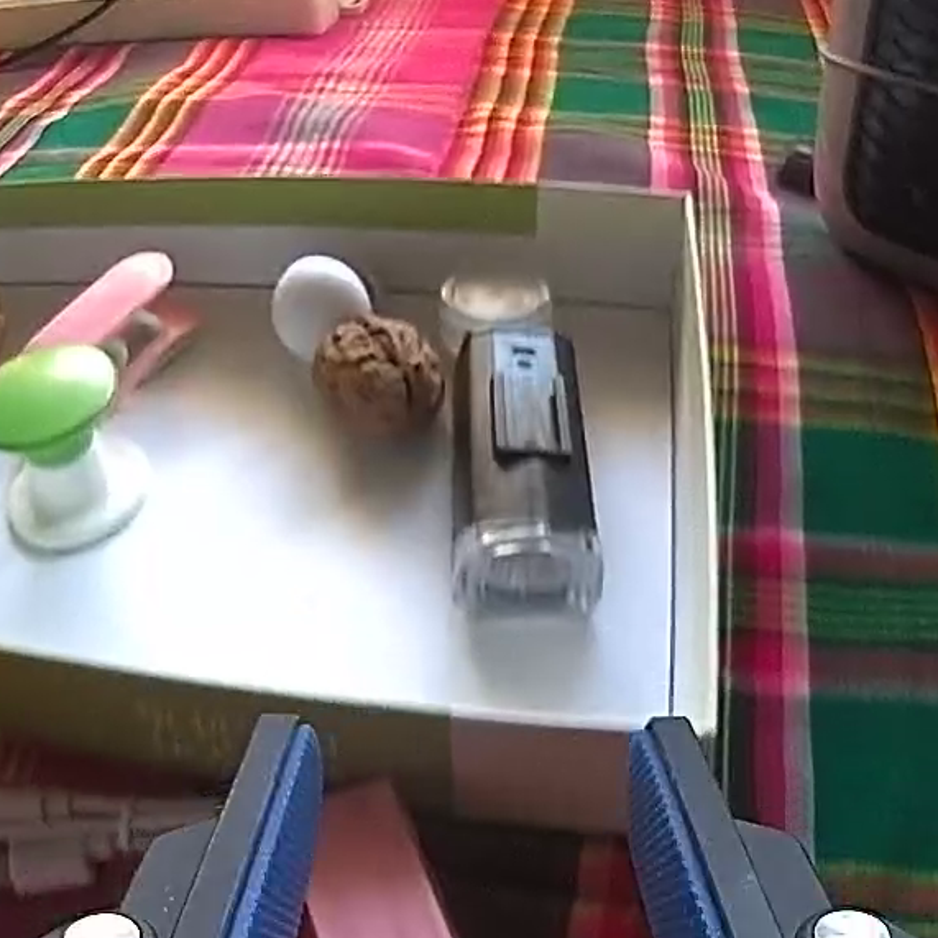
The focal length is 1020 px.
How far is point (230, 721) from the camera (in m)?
0.15
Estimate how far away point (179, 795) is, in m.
0.17
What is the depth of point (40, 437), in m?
0.19
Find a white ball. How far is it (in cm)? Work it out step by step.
Location: (321, 289)
Endpoints: (275, 332), (353, 269)
Size in the image = √((353 − 275)² + (332 − 269)²) = 100 px
Actual size ≈ 2.4 cm
Depth = focal length × actual size ÷ size in the image = 1020 × 2.4 ÷ 100 = 24.5 cm
